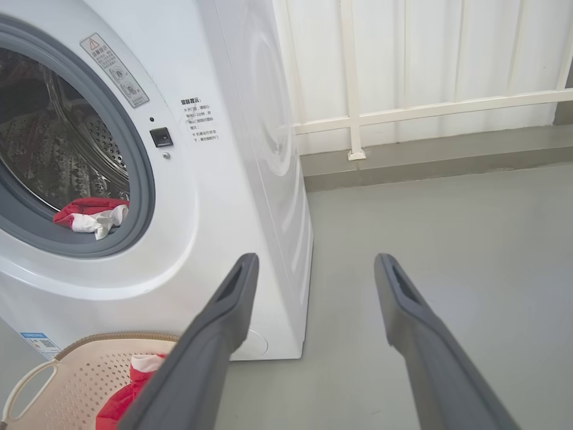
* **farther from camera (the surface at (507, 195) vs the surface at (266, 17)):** The surface at (507, 195)
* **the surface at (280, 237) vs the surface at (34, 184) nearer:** The surface at (280, 237)
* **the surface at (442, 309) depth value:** 21.6 in
